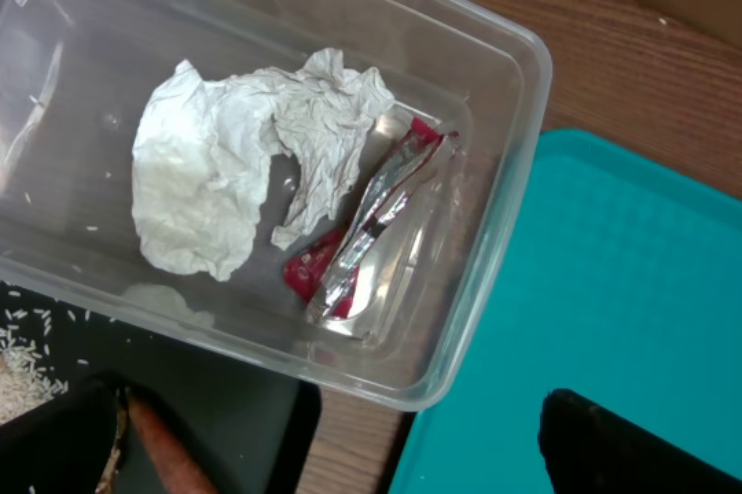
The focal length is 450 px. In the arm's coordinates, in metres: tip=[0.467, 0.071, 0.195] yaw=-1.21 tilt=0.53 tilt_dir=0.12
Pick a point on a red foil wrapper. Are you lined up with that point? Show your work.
Red foil wrapper: pixel (362, 235)
Spot straight below the gripper: (285, 316)
Gap right in the picture ≈ 0.044 m
Gap up in the picture ≈ 0.052 m
Picture right, in the arm's axes = (cos(yaw), sin(yaw)) = (cos(-1.21), sin(-1.21)) = (0.353, -0.936)
Picture up, in the arm's axes = (-sin(yaw), cos(yaw)) = (0.936, 0.353)
Move = gap right · picture right + gap up · picture up = 0.044 · (0.353, -0.936) + 0.052 · (0.936, 0.353) = (0.064, -0.023) m
Target = tip + move = (0.467, 0.071) + (0.064, -0.023) = (0.531, 0.048) m
Distance to move = √(0.064² + (-0.023)²) = 0.068 m
Lined up (within 0.02 m)? 0.068 ≥ 0.02, so no
